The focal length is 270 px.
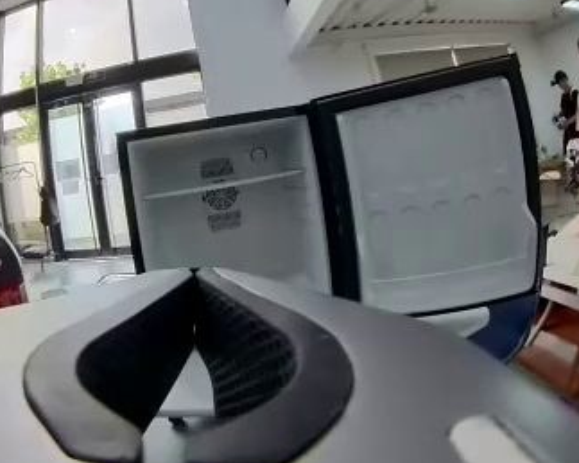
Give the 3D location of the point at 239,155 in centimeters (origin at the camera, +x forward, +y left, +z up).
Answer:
(71.1, 13.0, 20.2)

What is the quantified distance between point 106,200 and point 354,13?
431.4 centimetres

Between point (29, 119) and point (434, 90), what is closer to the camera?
point (434, 90)

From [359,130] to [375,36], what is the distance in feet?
13.13

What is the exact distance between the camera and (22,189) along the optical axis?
2910mm

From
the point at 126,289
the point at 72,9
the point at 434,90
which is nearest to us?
the point at 126,289

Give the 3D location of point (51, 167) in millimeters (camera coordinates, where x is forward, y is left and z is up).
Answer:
(2997, 3554, 734)

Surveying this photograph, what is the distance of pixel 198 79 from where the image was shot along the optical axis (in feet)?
10.41

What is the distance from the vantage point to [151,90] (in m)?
3.07

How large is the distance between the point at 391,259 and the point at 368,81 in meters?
3.76

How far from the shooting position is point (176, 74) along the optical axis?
3.08 m

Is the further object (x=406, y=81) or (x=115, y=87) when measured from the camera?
(x=115, y=87)

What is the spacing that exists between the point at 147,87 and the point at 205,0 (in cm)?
152.9

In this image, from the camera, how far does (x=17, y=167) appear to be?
2.81 meters

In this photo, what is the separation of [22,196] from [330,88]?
16.508ft

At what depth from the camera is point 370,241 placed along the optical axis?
0.56 metres

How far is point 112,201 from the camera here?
3.41m

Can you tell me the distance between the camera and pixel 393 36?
3462mm

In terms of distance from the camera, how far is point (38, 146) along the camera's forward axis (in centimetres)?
282.9

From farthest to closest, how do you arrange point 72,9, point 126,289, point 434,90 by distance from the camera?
1. point 72,9
2. point 434,90
3. point 126,289

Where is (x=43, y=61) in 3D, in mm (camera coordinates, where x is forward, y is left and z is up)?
(2460, 3757, 2458)

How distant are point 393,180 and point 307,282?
34.9 cm

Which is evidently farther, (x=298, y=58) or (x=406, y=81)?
(x=298, y=58)
